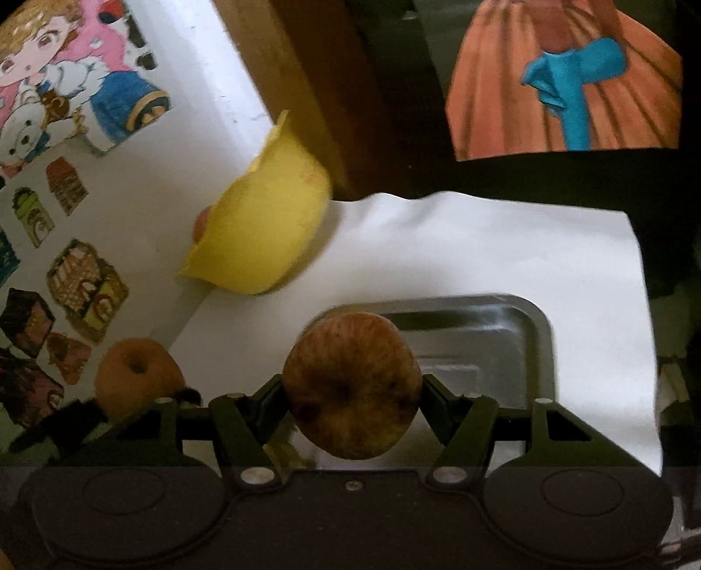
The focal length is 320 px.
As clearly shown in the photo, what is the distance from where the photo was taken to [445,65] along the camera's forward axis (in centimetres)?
46.0

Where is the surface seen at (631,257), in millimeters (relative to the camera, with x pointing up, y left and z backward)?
(43, -262, -225)

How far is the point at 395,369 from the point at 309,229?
0.22m

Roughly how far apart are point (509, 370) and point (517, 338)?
2.6cm

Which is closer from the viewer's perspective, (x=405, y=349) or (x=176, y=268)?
(x=405, y=349)

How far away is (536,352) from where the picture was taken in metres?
0.20

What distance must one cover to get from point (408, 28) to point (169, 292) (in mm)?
570

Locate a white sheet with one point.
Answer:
(482, 245)

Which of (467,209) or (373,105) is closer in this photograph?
(467,209)

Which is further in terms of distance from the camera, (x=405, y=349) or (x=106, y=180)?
(x=106, y=180)

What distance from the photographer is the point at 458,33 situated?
40.5 centimetres

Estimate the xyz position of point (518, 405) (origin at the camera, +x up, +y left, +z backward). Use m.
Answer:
(-0.067, -0.107, -0.187)

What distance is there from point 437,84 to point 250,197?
0.46m

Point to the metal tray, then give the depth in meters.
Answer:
(503,333), 0.225 meters

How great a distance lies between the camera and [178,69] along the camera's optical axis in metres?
0.32

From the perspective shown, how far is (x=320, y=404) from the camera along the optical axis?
115 mm

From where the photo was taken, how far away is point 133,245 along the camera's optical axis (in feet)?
1.05

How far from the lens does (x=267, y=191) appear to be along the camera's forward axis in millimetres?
261

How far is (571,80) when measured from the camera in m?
0.41

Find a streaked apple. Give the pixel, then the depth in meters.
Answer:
(352, 386), 0.114 meters
